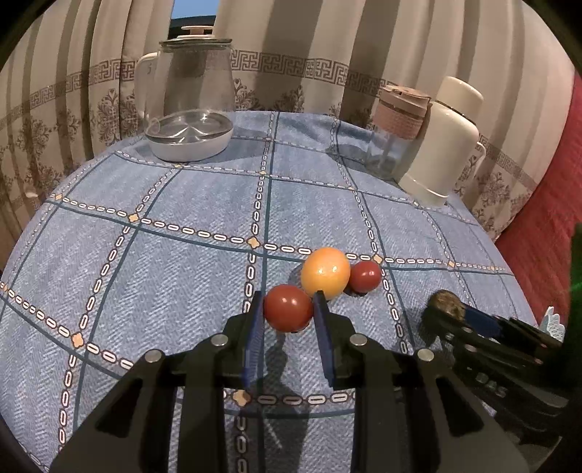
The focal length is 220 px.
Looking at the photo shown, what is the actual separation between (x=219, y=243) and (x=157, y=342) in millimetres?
101

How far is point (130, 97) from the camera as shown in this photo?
33.5cm

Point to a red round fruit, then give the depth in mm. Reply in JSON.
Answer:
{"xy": [287, 309], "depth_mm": 111}

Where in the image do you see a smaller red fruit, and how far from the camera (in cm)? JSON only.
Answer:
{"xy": [365, 275], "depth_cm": 17.6}

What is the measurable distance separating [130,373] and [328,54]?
50.8 centimetres

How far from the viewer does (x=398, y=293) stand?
0.634ft

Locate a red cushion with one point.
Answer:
(546, 218)

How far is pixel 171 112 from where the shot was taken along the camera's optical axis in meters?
0.305

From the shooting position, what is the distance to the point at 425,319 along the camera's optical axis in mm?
149

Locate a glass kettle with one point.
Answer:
[189, 102]

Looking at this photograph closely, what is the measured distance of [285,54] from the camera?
14.74 inches

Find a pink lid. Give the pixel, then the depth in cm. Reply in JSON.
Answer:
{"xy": [397, 127], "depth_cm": 30.0}

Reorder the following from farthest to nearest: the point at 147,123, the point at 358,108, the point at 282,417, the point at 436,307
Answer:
the point at 358,108
the point at 147,123
the point at 436,307
the point at 282,417

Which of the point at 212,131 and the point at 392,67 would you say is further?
the point at 392,67

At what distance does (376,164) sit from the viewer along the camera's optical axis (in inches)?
15.61

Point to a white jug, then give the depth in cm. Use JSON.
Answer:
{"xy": [444, 142], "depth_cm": 28.2}

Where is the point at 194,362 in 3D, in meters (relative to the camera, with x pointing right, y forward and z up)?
(-0.034, 0.066, -0.043)

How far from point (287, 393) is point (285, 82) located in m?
0.553

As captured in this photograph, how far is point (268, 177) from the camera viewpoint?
0.288 m

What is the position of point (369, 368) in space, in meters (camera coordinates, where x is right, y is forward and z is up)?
(0.027, 0.063, -0.043)

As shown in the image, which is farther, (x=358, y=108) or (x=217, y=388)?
(x=358, y=108)

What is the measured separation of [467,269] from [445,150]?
0.198 m

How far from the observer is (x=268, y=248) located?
0.660 feet
